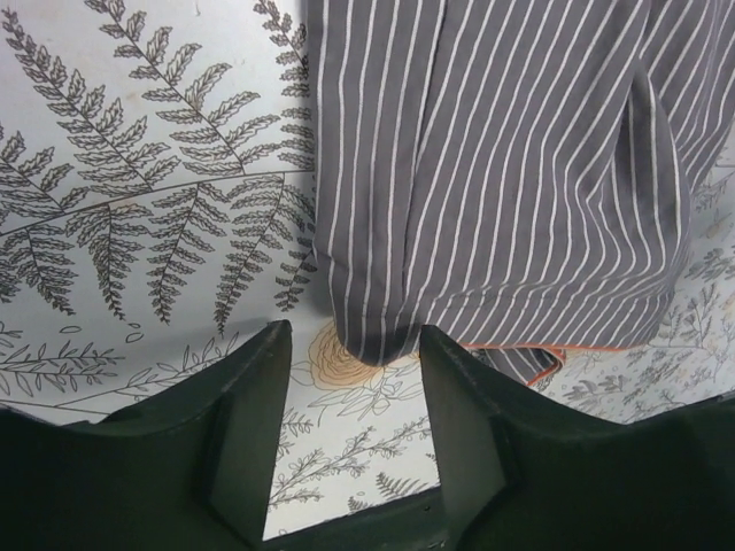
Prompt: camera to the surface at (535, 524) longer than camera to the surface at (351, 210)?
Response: no

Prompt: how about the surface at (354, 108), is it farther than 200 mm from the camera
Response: no

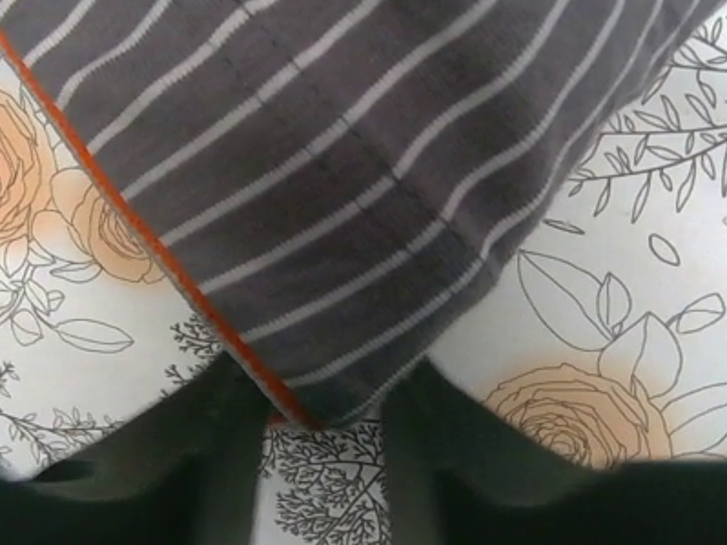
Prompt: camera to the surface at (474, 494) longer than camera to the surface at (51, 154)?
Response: no

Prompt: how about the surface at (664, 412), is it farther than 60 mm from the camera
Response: yes

